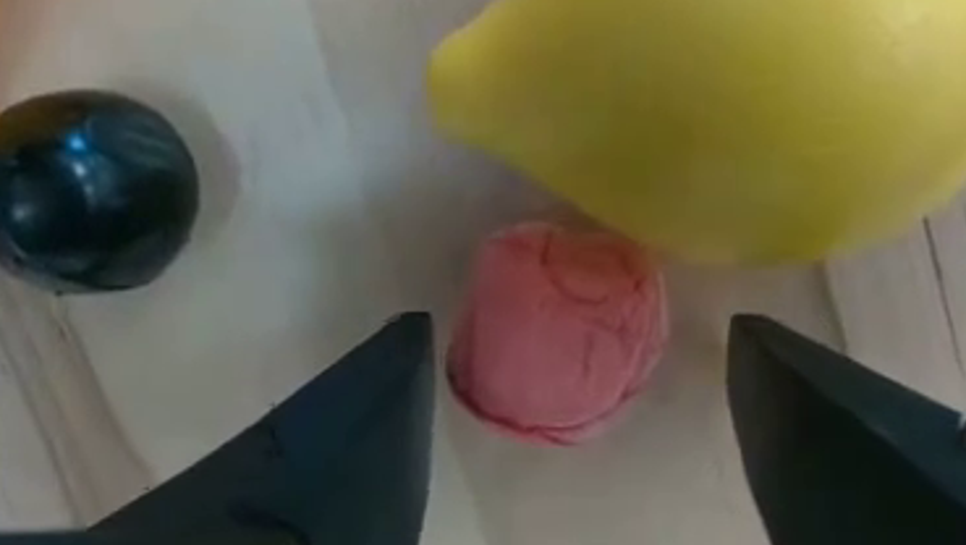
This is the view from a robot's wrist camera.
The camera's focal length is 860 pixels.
- Does moving the lemon a short way to the left in the image take it farther from the pink berry @ (561, 326)?
- No
- Should the camera pan right to bring the lemon to the centre of the shot?
- Yes
- If the pink berry @ (561, 326) is to end up where the dark berry @ (85, 187) is now, must it go right or left in the camera view?
- Left
- Scanning the photo from its right edge to its left, does the centre come before or after the dark berry @ (85, 187)?
- Before
